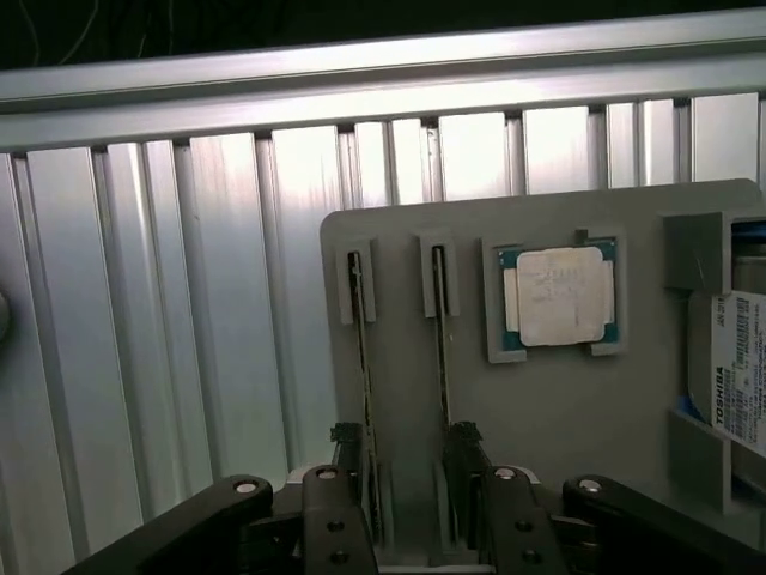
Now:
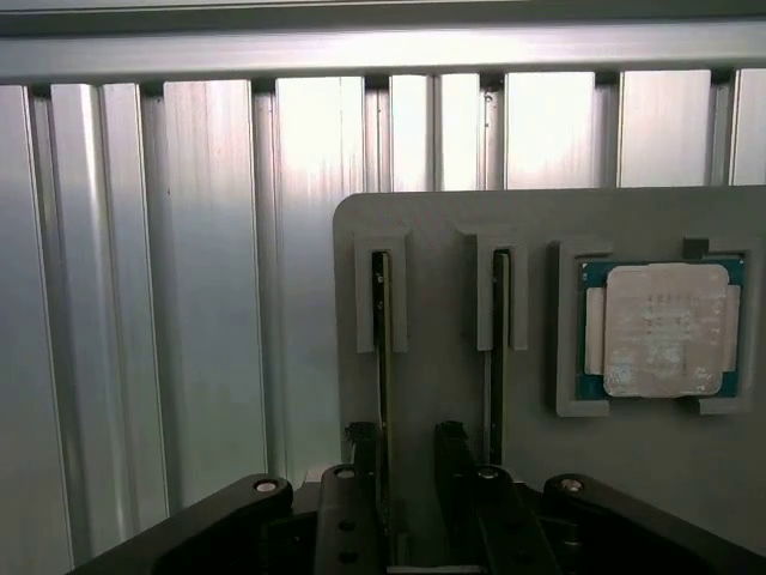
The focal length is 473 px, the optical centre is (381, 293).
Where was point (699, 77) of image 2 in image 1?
[579, 112]
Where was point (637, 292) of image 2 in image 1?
[537, 270]
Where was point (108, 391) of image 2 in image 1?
[159, 369]
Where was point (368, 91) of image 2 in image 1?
[340, 135]
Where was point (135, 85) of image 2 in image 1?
[169, 141]
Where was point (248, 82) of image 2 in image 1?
[251, 133]
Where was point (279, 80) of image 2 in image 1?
[274, 132]
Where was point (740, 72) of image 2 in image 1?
[608, 107]
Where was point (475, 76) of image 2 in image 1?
[417, 120]
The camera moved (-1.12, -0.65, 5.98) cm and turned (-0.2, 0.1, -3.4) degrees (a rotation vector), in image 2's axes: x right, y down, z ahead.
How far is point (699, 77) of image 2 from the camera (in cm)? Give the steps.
Same point in image 1: (579, 112)
Lens distortion: small
Corrected for the turn = (579, 112) rotated by (0.2, -0.1, 3.4) degrees = (589, 122)
Disparity in x = 589 - 699 = -110 px
Pixels from centre = 589 - 381 = 208 px
Depth = (focal length · move right - pixels from centre · move ahead) / disparity = (473 · (-1.12) - 208 · 5.98) / (-110) = (-529.76 - 1243.84) / (-110) = -1773.6 / (-110) = 16.1 cm
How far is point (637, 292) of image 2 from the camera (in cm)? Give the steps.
Same point in image 1: (537, 270)
Lens distortion: small
Corrected for the turn = (537, 270) rotated by (0.2, -0.1, 3.4) degrees = (537, 278)
Disparity in x = 537 - 637 = -100 px
Pixels from centre = 537 - 381 = 156 px
Depth = (focal length · move right - pixels from centre · move ahead) / disparity = (473 · (-1.12) - 156 · 5.98) / (-100) = (-529.76 - 932.88) / (-100) = -1462.64 / (-100) = 14.6 cm
